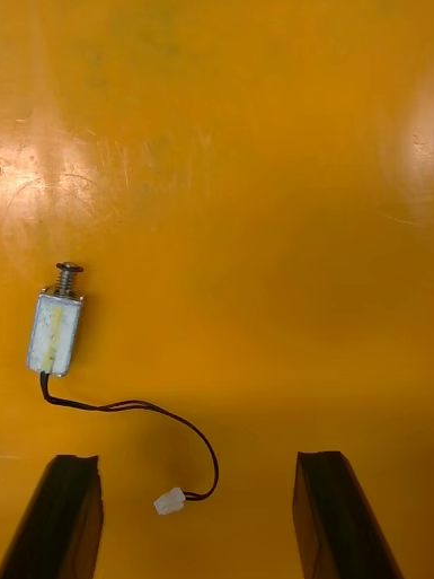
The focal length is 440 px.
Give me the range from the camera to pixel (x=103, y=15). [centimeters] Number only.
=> 11.0
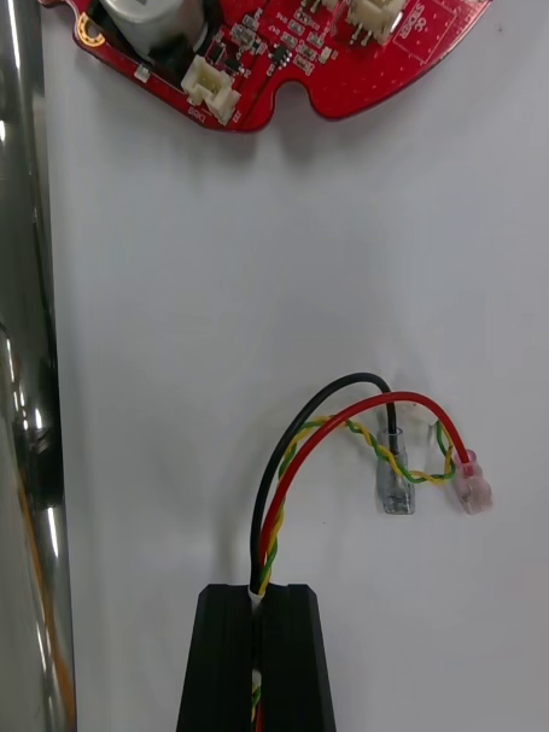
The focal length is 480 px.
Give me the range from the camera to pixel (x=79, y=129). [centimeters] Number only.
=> 9.6
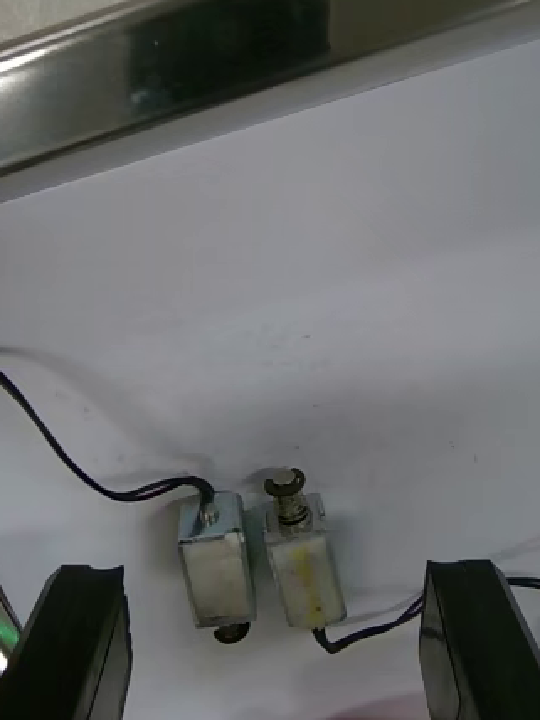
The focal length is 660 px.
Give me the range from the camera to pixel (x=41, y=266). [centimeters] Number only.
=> 9.9
